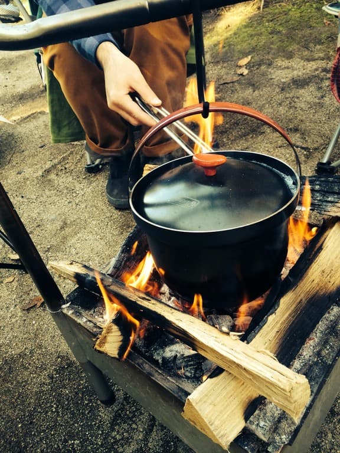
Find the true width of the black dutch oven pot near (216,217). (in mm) 292mm
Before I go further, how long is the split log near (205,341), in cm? 37.3cm
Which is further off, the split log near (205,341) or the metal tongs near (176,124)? the metal tongs
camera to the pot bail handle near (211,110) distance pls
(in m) 0.708m
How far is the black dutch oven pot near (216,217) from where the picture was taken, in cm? 71.0cm
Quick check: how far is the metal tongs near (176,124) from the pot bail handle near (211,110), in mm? 148mm
